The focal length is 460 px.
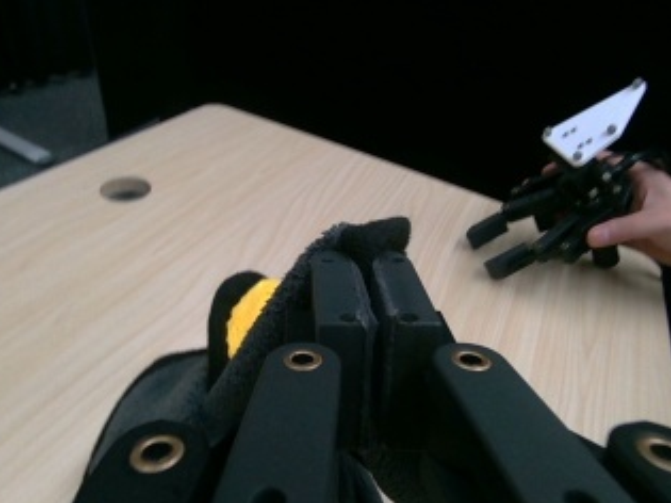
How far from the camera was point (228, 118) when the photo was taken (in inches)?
24.88

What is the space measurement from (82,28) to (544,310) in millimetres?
2764

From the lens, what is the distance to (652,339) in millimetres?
405

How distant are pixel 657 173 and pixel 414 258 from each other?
22.1 centimetres

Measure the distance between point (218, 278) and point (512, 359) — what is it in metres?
0.243

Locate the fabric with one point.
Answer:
(350, 237)

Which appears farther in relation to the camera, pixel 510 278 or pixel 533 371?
pixel 510 278

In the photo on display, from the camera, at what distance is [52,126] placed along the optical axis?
1945 mm

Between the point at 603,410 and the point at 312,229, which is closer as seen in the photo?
the point at 603,410

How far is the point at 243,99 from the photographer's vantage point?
1.143 m

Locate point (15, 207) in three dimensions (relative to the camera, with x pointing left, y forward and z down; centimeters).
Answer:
(29.6, 41.4, -4.0)

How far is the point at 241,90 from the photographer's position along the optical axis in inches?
44.72

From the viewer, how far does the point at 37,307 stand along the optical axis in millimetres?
328

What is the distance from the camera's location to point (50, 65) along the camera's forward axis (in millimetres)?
2299

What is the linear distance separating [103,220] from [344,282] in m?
0.392

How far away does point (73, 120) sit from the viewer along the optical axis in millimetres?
2006

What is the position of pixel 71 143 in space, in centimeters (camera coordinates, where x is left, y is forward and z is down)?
(108.5, 184.9, -44.2)

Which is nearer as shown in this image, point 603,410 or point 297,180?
point 603,410
